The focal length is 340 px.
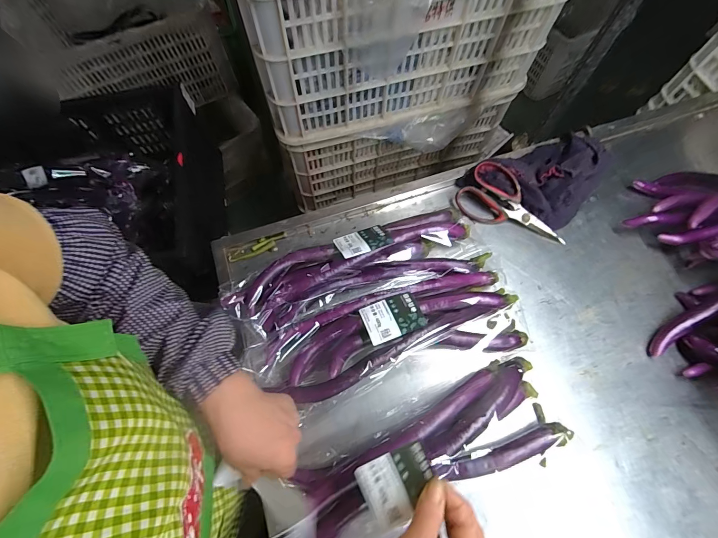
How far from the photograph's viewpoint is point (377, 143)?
0.861m

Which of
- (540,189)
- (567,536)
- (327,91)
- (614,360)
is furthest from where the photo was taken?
(327,91)

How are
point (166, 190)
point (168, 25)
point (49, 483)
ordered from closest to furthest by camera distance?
1. point (49, 483)
2. point (166, 190)
3. point (168, 25)

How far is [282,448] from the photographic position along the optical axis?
1.158 ft

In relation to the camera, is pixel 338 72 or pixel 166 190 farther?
pixel 166 190

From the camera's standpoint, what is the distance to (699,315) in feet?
1.617

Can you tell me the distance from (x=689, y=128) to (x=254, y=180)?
4.691 feet

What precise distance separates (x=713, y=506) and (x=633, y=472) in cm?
9.9

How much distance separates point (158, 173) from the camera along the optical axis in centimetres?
81.3

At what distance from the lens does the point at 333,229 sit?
59.1cm

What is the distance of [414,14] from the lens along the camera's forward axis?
1.858 feet

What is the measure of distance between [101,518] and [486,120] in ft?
3.345

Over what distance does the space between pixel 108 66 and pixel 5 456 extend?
4.519 ft

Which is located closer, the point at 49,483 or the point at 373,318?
the point at 49,483

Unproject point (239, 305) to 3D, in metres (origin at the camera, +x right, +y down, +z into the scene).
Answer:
(-0.172, 0.053, 0.494)

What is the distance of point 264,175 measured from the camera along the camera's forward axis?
1.534 meters

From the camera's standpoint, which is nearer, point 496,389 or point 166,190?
point 496,389

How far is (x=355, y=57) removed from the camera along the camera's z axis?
0.618 metres

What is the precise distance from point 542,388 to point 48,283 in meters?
0.579

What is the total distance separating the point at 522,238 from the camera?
58.0cm

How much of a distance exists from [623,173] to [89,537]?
0.847 metres

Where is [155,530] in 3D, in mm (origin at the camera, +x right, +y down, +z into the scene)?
(-125, 160, 209)

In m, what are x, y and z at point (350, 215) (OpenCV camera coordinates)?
(-0.015, -0.094, 0.594)
